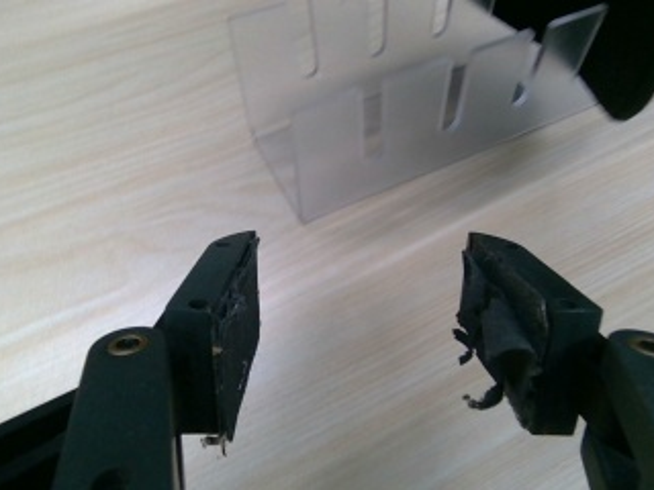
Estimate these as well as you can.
- more distant: the surface at (285, 129) or the surface at (436, 460): surface at (285, 129)
- the surface at (52, 101)-the surface at (622, 219) closer to camera: surface at (622, 219)
- depth at the surface at (76, 60) (centimeters): 28.5
- the surface at (364, 141) camera range (centimeters): 18.7
- straight-line distance the surface at (364, 141) to the surface at (285, 129) (centimeters): 6.8
